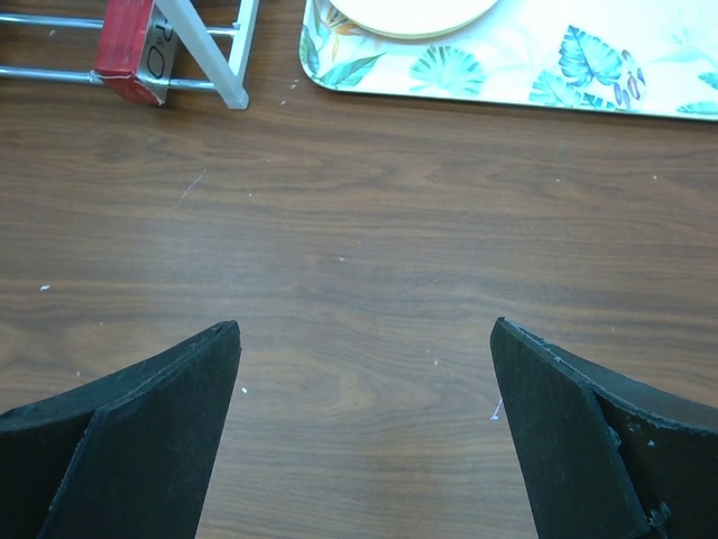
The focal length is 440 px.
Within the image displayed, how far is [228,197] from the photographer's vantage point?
1.344 feet

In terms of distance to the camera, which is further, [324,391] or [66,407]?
[324,391]

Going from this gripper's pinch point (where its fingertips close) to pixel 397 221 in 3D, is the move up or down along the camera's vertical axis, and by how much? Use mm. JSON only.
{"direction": "up", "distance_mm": 67}

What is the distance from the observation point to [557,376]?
98 mm

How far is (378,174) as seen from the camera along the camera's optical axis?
0.405 meters

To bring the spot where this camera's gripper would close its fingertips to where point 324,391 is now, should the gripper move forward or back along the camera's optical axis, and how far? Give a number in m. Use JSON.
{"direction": "forward", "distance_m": 0.221}

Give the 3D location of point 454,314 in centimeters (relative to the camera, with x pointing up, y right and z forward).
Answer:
(-3.3, 7.4, 37.6)

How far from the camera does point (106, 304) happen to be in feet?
1.301

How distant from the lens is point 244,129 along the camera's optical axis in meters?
0.422

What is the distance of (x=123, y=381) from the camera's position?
92 mm

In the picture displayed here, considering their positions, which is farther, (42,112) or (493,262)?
(42,112)

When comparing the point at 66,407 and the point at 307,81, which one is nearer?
the point at 66,407

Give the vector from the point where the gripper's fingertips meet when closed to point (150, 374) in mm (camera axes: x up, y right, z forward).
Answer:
(-3, -46, -54)

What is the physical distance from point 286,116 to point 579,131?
0.274 metres

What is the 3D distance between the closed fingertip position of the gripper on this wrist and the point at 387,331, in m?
0.230

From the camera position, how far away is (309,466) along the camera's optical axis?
1.179ft

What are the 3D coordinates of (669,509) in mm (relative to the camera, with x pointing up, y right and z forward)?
(-34, 44, 64)

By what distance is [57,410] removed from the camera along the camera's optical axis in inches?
2.92

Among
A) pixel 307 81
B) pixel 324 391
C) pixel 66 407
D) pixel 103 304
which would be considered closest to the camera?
pixel 66 407

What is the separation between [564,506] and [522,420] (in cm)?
2.8

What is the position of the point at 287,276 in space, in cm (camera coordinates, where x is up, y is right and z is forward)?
(0.0, -7.1, 39.1)

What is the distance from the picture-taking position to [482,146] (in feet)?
1.325

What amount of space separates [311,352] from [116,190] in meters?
0.245

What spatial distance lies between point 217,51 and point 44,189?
225 mm

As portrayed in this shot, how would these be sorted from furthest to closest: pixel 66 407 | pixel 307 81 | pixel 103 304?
pixel 307 81
pixel 103 304
pixel 66 407

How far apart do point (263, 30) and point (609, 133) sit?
35.0cm

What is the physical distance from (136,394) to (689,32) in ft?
1.759
